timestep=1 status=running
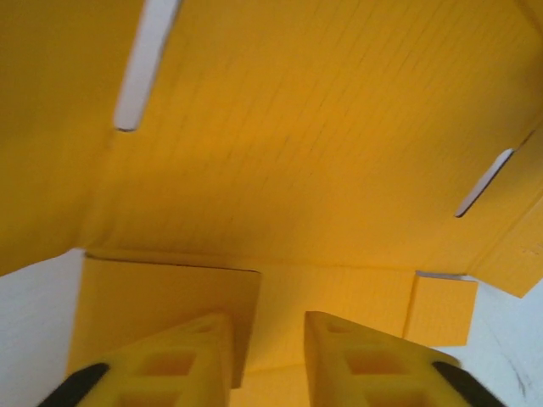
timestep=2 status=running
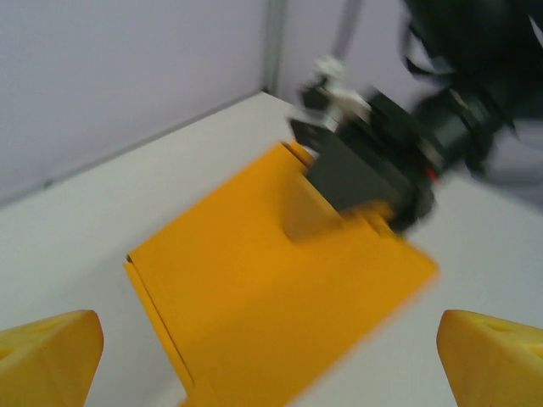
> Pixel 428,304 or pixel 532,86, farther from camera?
pixel 428,304
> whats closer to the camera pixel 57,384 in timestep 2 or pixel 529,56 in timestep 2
pixel 57,384 in timestep 2
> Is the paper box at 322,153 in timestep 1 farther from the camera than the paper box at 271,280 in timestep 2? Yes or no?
no
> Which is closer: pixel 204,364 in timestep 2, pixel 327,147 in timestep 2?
pixel 204,364 in timestep 2
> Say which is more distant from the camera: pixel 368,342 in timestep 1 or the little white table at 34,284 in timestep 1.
the little white table at 34,284 in timestep 1
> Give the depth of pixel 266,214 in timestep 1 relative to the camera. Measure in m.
around 0.101 m
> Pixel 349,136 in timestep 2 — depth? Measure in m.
around 0.204 m
